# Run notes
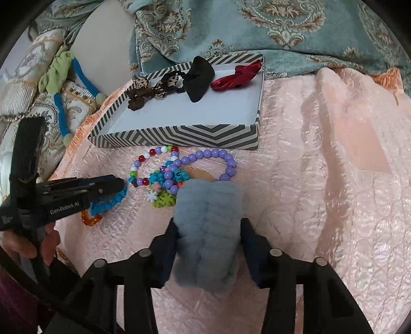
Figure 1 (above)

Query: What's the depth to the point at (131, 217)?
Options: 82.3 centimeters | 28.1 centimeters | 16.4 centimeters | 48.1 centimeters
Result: 16.4 centimeters
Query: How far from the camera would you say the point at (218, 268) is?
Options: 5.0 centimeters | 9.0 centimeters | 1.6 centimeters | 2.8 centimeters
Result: 9.0 centimeters
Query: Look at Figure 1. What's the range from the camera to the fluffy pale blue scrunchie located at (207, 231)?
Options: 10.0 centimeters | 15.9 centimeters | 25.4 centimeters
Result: 10.0 centimeters
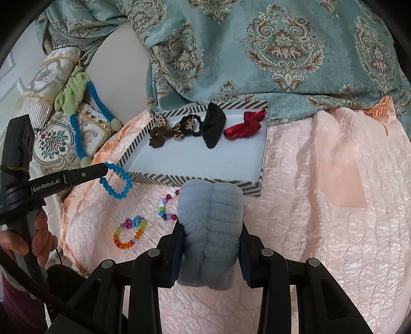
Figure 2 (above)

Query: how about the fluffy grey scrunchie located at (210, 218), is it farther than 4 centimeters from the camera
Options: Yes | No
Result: Yes
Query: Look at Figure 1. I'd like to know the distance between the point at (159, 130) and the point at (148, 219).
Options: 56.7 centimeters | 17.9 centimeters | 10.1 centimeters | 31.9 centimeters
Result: 10.1 centimeters
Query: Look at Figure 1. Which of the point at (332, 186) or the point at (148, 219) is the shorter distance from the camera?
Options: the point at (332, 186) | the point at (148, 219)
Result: the point at (332, 186)
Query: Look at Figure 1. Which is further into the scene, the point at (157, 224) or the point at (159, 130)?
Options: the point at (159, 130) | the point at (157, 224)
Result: the point at (159, 130)
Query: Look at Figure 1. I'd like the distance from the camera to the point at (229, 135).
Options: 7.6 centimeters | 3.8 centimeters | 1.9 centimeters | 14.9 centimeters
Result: 14.9 centimeters
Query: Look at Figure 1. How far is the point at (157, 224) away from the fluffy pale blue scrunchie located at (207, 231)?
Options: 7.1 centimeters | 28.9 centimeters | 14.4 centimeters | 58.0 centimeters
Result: 7.1 centimeters
